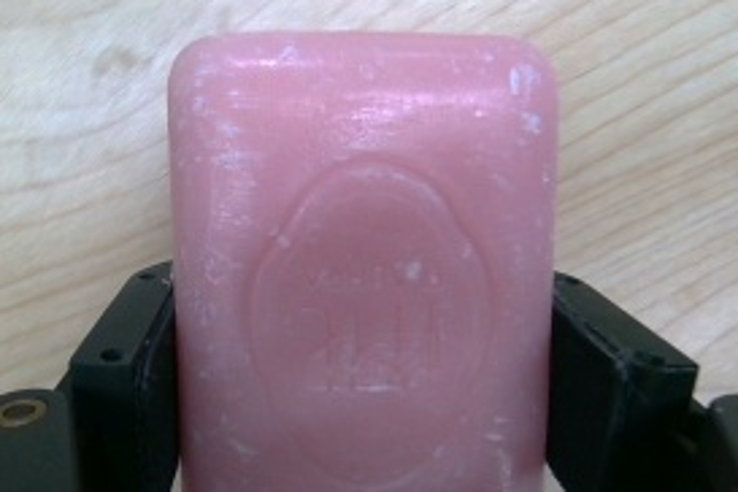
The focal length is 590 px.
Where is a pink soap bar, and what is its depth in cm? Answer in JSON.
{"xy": [366, 144], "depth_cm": 6.5}
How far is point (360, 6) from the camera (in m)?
0.103
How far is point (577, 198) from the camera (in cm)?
11.0
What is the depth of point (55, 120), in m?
0.107
